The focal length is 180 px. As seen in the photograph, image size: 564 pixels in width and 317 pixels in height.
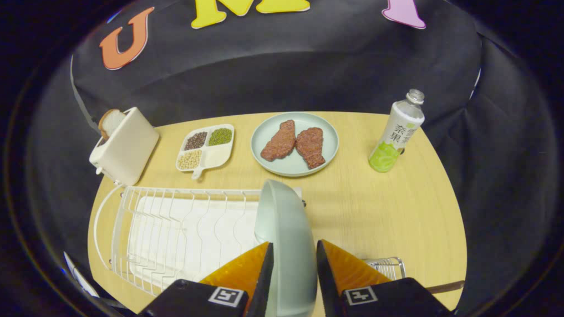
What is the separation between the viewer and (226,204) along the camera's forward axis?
328 millimetres

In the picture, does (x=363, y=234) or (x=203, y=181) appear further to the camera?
(x=203, y=181)

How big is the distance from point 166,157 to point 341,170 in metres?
0.500

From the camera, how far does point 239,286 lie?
71 millimetres

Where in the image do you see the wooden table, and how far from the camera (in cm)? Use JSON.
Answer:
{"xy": [390, 213], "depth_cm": 29.2}

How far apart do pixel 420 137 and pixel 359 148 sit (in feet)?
0.759

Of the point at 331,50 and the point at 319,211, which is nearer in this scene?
the point at 319,211

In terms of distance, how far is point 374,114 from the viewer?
19.66 inches

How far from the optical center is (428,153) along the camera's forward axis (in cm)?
37.5

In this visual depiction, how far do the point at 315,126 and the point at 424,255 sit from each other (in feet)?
1.471

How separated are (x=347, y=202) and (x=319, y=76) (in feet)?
1.476

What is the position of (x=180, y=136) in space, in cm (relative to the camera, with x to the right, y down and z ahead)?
(-34.5, -9.4, 53.3)

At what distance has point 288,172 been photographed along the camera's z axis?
36.1cm

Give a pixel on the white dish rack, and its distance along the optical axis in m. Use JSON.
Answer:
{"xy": [168, 230], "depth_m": 0.303}

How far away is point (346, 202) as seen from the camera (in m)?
0.324

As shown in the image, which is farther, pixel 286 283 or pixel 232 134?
pixel 232 134

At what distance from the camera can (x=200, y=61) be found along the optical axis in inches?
17.64

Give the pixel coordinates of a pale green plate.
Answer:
(288, 247)

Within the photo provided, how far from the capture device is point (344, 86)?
54.0 cm

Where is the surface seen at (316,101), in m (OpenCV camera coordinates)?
(0.120, -0.236, 0.599)
